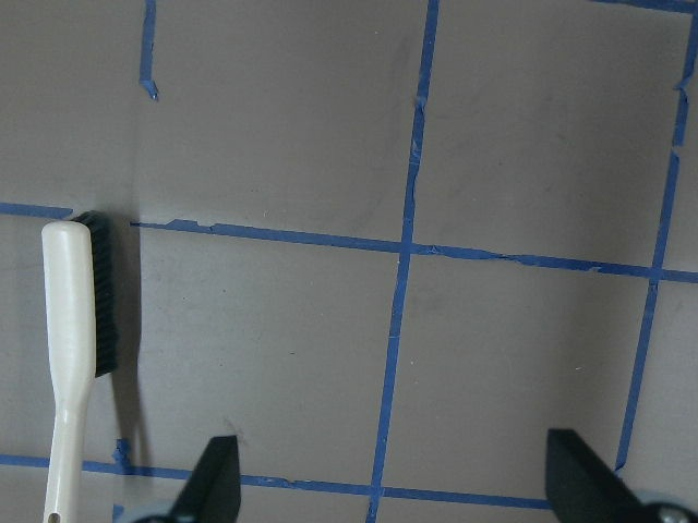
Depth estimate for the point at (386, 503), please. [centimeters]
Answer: Along the camera's viewing axis, the point at (386, 503) is 50 cm out.
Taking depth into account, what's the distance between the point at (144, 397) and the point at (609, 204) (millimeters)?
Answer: The vector from the point at (144, 397) to the point at (609, 204) has a length of 467 mm.
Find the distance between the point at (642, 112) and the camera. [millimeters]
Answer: From the viewpoint of this photo, the point at (642, 112) is 452 mm away.
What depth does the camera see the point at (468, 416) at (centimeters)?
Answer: The range from the camera to the point at (468, 416) is 49 cm.
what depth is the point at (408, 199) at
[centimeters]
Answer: The point at (408, 199) appears at a camera distance of 46 cm.
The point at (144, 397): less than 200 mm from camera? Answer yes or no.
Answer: No.
